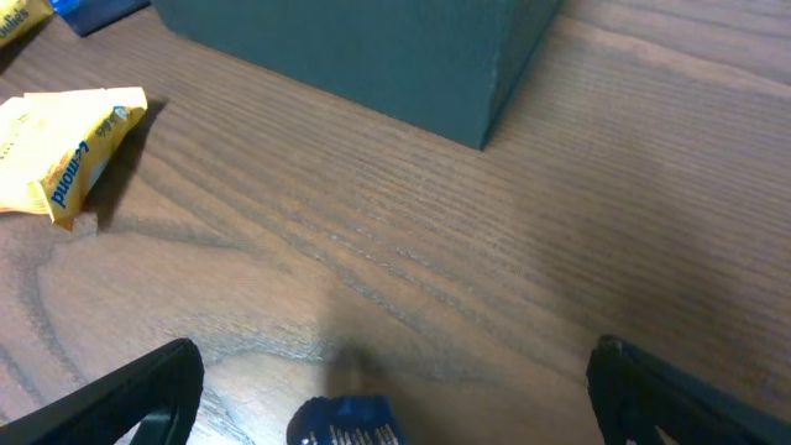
### How far is the yellow packet at column 64, row 129 from the end effector fingertips? (in mm) Leave out the unit.
182

### find the forward offset of the small blue packet at column 350, row 419 from the fingertips along the approach axis
(in mm) Leave out the unit.
12

### Distance and direction, both horizontal and vertical, from the gripper's aim to the small blue packet at column 350, row 419? (in mm) Leave out the unit. Positive means right and down.
[-12, +33]

